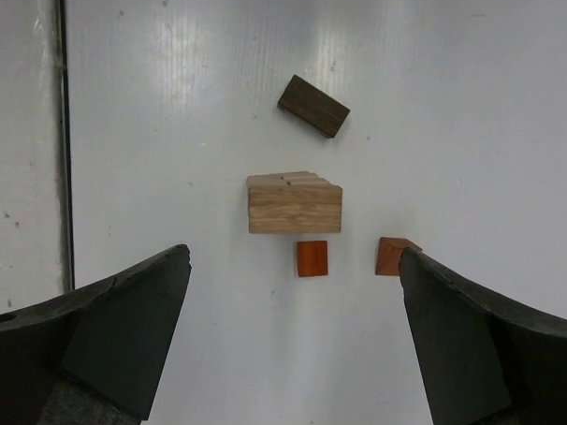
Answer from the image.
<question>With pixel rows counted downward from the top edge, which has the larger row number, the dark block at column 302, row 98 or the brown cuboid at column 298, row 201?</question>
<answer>The brown cuboid.</answer>
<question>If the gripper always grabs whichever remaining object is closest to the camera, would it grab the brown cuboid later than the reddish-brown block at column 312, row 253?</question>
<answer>No.</answer>
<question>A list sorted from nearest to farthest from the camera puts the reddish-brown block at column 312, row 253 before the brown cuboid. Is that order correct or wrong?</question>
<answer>Wrong.</answer>
